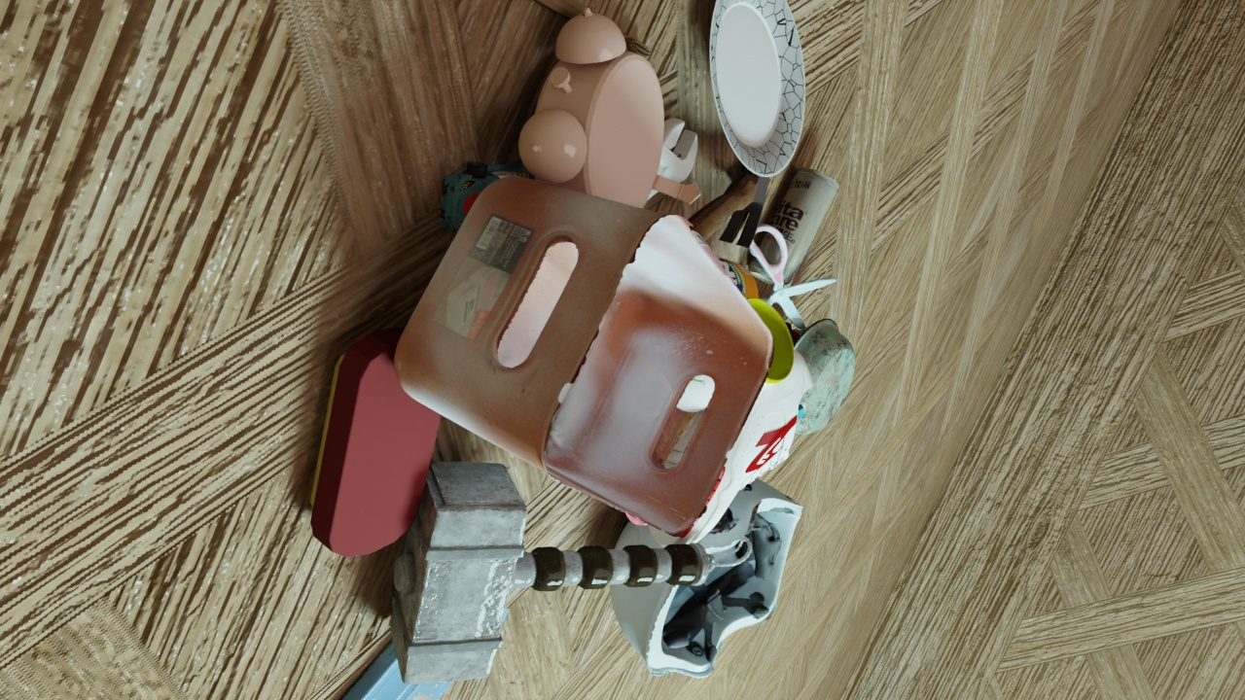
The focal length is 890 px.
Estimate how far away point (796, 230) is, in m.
1.019
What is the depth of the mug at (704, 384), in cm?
83.7
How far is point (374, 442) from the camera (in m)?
0.628
